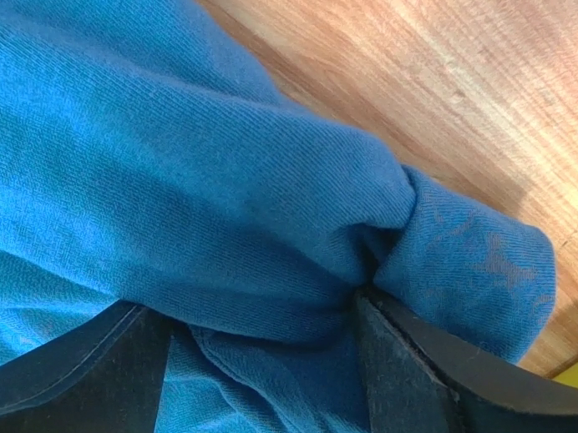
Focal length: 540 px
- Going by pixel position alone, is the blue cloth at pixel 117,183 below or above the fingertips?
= above
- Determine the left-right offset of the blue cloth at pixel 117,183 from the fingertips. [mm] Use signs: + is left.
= 32
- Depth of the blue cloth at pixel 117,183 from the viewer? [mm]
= 117
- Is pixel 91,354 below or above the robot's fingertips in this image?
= below
